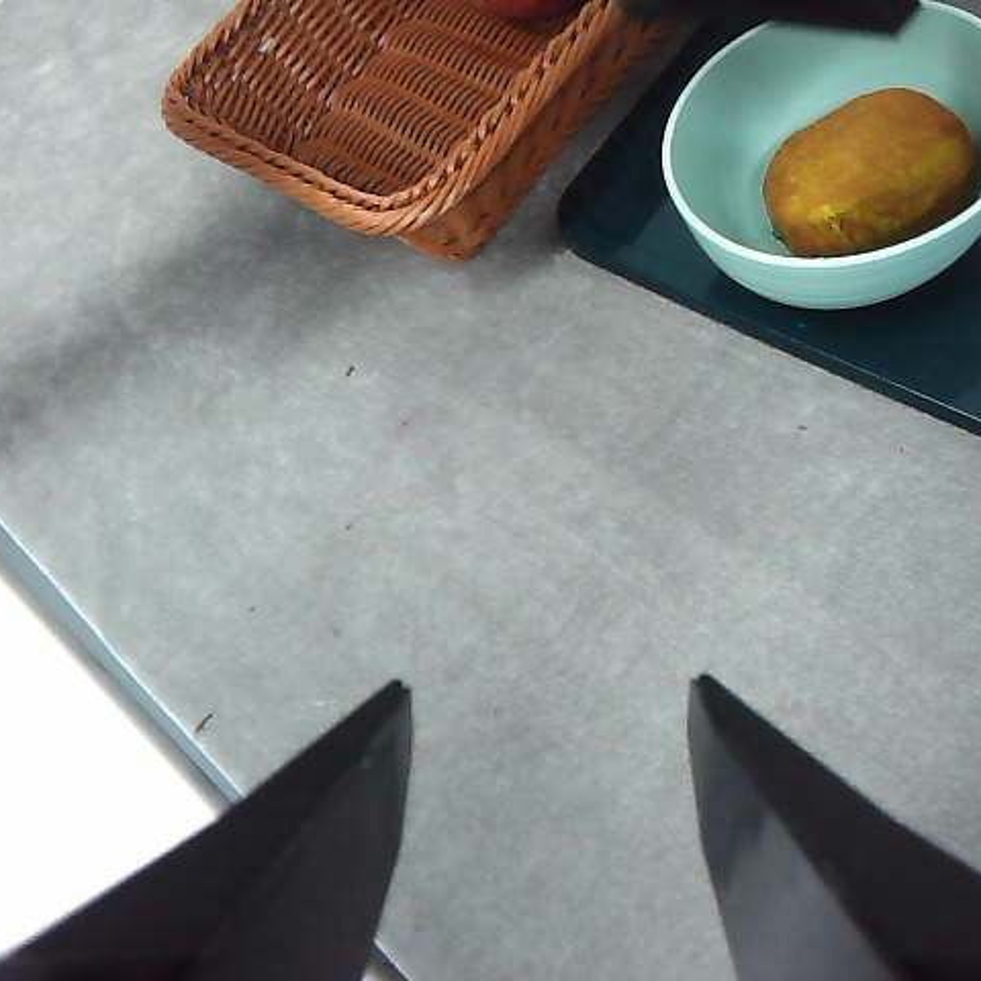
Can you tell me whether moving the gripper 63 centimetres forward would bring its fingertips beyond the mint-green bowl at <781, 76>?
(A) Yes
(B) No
A
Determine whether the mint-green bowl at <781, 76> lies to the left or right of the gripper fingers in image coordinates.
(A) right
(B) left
A
